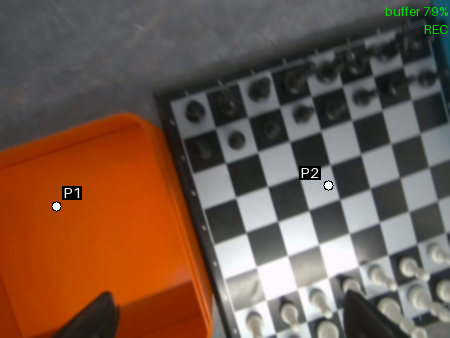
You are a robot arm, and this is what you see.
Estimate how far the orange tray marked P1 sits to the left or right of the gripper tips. Around 6.3 inches left.
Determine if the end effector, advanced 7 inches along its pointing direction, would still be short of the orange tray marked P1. No
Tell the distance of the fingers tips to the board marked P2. I'd put it at 6.5 inches.
